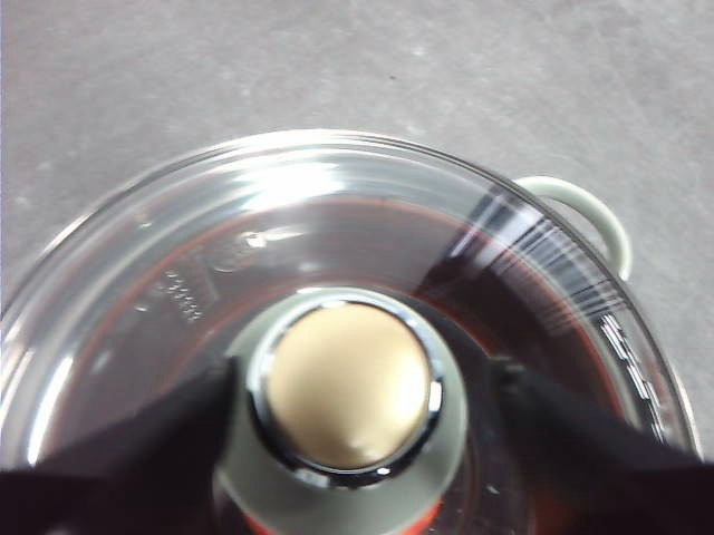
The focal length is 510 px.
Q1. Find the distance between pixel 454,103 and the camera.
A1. 431 mm

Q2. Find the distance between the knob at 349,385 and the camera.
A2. 122 mm

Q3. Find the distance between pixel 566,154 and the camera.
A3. 413 mm

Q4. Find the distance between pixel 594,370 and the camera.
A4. 198 mm

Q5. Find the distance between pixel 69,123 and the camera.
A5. 397 mm

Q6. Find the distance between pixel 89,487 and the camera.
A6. 74 mm

